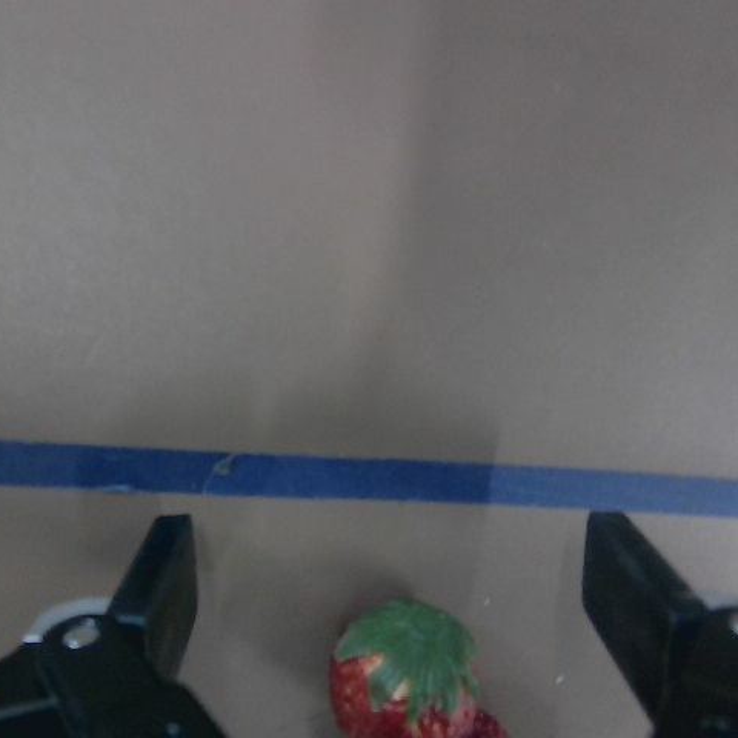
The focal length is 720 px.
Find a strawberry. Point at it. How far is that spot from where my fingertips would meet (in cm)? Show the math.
Where the fingertips would meet: pixel (388, 541), depth ≈ 15.9 cm
Strawberry: pixel (405, 683), depth ≈ 14.0 cm
Forward = object depth − fingertip depth = 14.0 − 15.9 = -1.9 cm
Right of the fingertips ≈ 0.2 cm
Down from the fingertips ≈ 2.3 cm
Distance = √(forward² + right² + down²) = √((-1.9)² + 0.2² + 2.3²) = 3.0 cm
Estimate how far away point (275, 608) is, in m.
0.159
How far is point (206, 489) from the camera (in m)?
0.148
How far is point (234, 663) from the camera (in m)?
0.162
